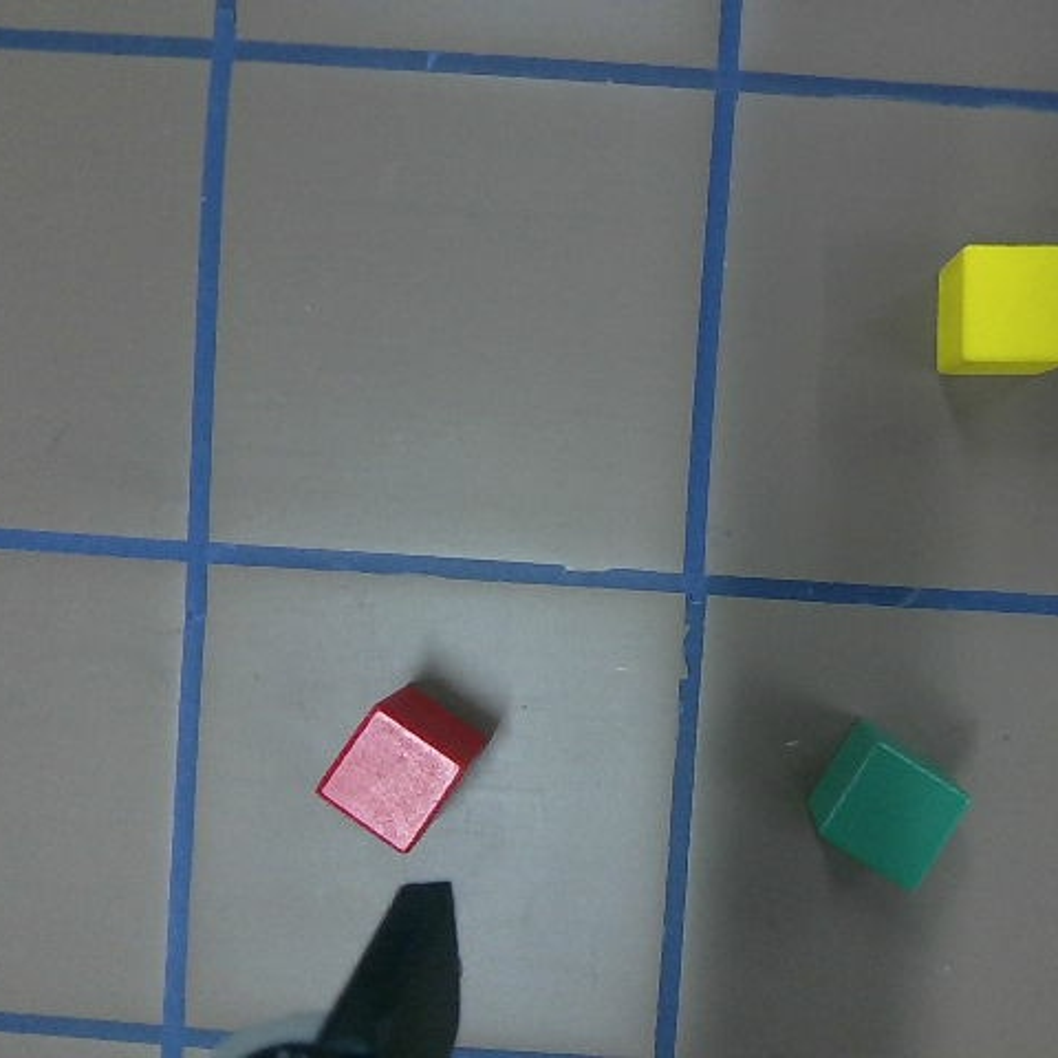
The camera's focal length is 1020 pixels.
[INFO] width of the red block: 0.05 m
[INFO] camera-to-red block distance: 0.44 m
